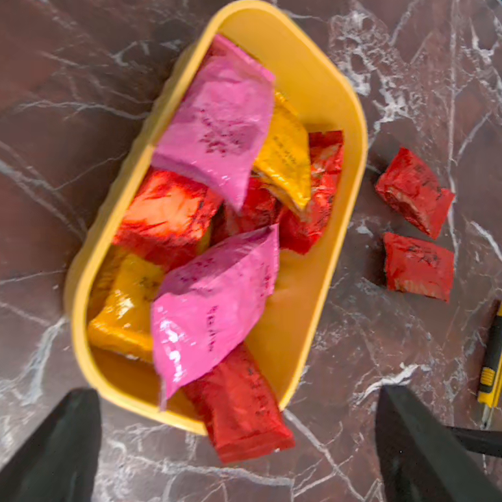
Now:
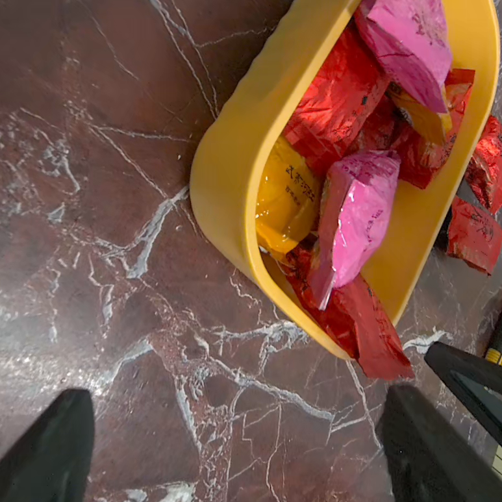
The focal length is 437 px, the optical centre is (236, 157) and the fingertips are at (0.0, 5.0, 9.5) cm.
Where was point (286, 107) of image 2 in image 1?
[102, 241]
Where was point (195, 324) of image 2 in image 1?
[105, 429]
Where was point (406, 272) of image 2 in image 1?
[298, 337]
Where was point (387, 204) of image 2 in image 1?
[227, 295]
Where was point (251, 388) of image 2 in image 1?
[184, 474]
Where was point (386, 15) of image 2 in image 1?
[171, 146]
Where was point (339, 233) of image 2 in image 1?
[167, 340]
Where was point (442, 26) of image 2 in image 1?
[258, 124]
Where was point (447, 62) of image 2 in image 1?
[252, 160]
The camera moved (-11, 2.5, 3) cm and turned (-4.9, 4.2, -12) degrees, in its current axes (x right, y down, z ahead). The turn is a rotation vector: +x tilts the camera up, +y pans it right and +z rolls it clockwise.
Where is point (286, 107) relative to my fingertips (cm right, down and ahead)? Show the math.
In image 1: (102, 241)
Lens distortion: small
With the camera's turn undone = (102, 241) rotated by (4.9, -4.2, 12) degrees = (57, 171)
Shift in x = 57 - 286 = -229 px
Pixels from centre = 57 - 236 = -179 px
Depth = (focal length · move right - pixels from centre · move ahead) / shift = (437 · (-11) - (-179) · 3) / (-229) = (-4807 - (-537)) / (-229) = -4270 / (-229) = 18.6 cm
Right of the camera = (x - centre x) · depth / focal length = (286 - 236) · 18.6 / 437 = 2.1 cm
Down from the camera = (y - centre y) · depth / focal length = (107 - 157) · 18.6 / 437 = -2.1 cm
Offset = (right, down, depth) - fingertips = (2.1, -2.1, 18.6) - (0.0, 5.0, 9.5) = (2.1, -7.1, 9.1) cm
Would closing now pinch that exact spot? no
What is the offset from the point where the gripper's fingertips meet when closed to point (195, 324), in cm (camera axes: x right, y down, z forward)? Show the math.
In image 1: (105, 429)
Lens distortion: small
With the camera's turn undone = (105, 429) rotated by (4.9, -4.2, 12) degrees = (27, 352)
Shift in x = 27 - 195 = -168 px
Pixels from centre = 27 - 236 = -209 px
Depth = (focal length · move right - pixels from centre · move ahead) / shift = (437 · (-11) - (-209) · 3) / (-168) = (-4807 - (-627)) / (-168) = -4180 / (-168) = 24.9 cm
Right of the camera ≈ -2.3 cm
Down from the camera ≈ 8.9 cm
Offset = (right, down, depth) - fingertips = (-2.3, 8.9, 24.9) - (0.0, 5.0, 9.5) = (-2.3, 3.9, 15.4) cm
Would closing now pinch that exact spot? no
